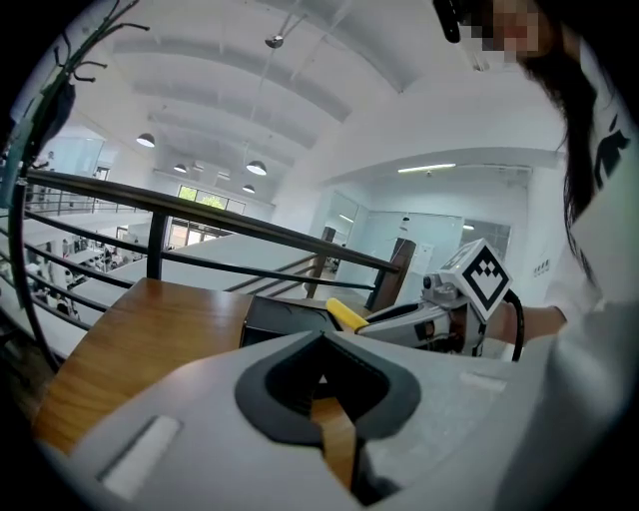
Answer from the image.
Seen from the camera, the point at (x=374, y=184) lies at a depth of 3.9 meters.
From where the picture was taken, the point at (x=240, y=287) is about 1.9 meters away.
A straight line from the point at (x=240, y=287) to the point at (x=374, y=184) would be 4.1 meters long.
